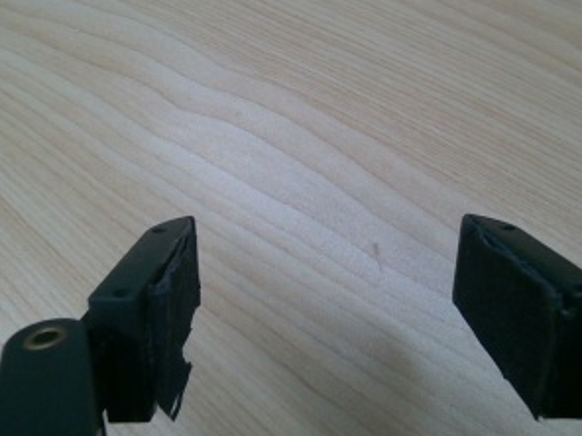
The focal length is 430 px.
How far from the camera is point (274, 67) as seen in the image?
179 mm

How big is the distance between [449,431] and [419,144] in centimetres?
9.7

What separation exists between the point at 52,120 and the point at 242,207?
87 mm

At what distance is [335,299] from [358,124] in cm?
7.0

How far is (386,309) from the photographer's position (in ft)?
0.431

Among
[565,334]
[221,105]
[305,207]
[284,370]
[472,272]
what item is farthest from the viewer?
[221,105]

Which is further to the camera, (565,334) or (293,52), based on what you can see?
(293,52)

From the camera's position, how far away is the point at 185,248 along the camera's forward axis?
8.9cm

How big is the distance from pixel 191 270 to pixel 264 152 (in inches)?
2.95

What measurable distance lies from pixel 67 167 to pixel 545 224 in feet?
0.561

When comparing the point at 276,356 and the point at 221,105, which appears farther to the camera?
the point at 221,105

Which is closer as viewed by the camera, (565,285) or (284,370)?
(565,285)

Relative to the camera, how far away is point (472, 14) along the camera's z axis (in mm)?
194

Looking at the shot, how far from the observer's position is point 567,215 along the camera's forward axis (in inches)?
5.77

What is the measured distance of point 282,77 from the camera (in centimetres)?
17.7

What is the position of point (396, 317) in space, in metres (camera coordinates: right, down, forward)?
(0.032, 0.030, 0.130)

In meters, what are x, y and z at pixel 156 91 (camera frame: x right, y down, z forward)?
(-0.055, -0.052, 0.174)

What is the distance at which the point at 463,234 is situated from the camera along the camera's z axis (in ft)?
0.313

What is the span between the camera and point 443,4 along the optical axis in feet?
0.648

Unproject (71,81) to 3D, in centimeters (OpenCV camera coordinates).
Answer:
(-9.2, -5.7, 17.7)

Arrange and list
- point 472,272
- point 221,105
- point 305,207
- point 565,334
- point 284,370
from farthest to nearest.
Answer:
1. point 221,105
2. point 305,207
3. point 284,370
4. point 472,272
5. point 565,334

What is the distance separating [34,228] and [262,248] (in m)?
0.079

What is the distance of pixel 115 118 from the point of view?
167 millimetres
